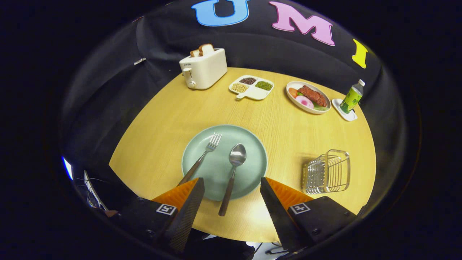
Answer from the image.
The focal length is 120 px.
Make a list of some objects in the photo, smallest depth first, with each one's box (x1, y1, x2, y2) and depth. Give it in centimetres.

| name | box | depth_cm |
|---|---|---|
| green plate | [182, 125, 267, 201] | 27.3 |
| silver spoon | [219, 143, 247, 216] | 28.5 |
| silver fork | [177, 132, 222, 186] | 31.3 |
| bread slice | [199, 43, 214, 56] | 36.0 |
| brown meat | [298, 85, 327, 107] | 36.6 |
| white toaster | [179, 48, 227, 90] | 38.5 |
| white divided dish | [228, 75, 274, 100] | 42.1 |
| white divided dish | [286, 81, 331, 114] | 44.8 |

